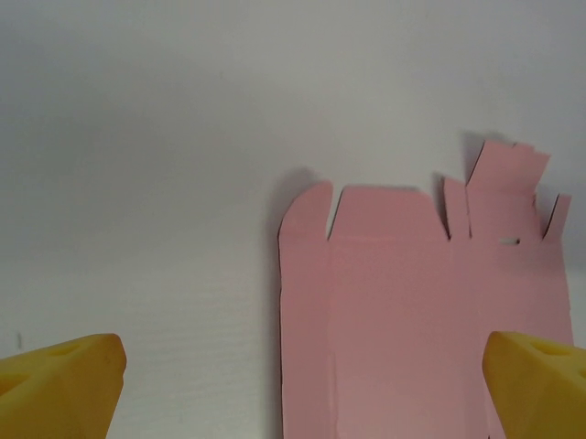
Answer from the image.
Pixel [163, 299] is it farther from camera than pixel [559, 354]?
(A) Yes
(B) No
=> (A) Yes
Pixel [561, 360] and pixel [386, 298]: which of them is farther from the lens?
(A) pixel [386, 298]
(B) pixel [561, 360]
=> (A) pixel [386, 298]
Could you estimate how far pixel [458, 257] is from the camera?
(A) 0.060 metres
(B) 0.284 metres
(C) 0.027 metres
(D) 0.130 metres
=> (B) 0.284 metres
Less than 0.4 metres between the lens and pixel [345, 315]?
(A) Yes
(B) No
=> (A) Yes
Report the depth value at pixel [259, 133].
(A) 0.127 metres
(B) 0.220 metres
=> (B) 0.220 metres
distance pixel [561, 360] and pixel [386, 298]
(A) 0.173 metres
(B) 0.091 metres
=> (A) 0.173 metres
